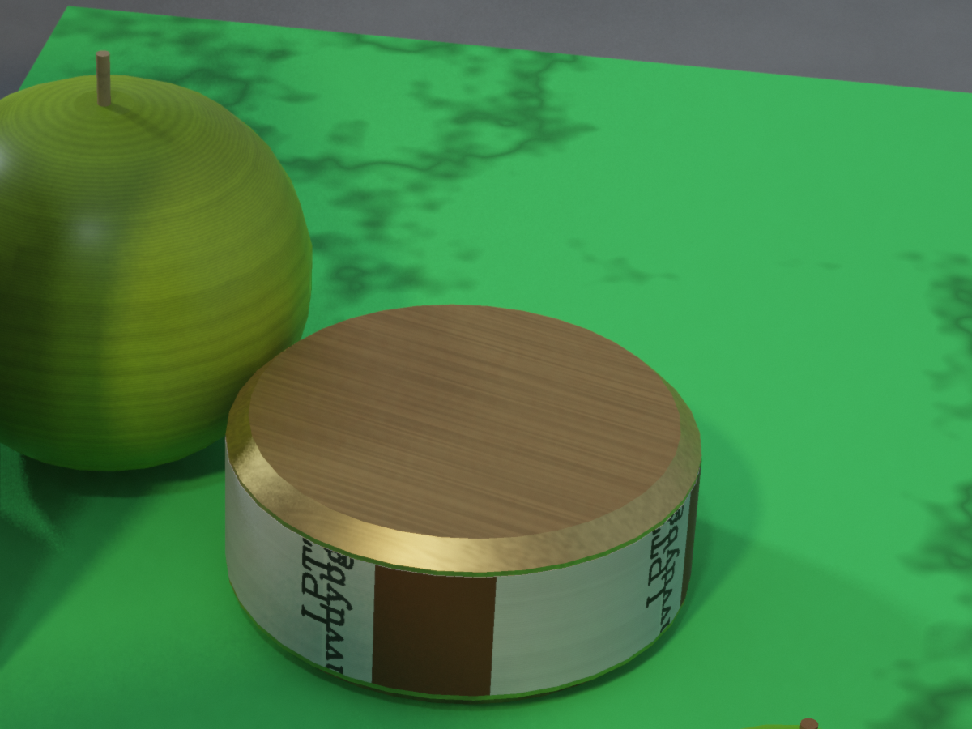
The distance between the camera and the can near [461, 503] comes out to 528 millimeters.
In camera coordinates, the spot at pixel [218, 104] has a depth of 585 millimeters.
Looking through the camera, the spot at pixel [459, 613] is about 523 millimeters away.
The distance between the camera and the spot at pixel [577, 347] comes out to 574 millimeters.
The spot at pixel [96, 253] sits 550 millimeters from the camera.
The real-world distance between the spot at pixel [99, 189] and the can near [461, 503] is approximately 88 millimeters.
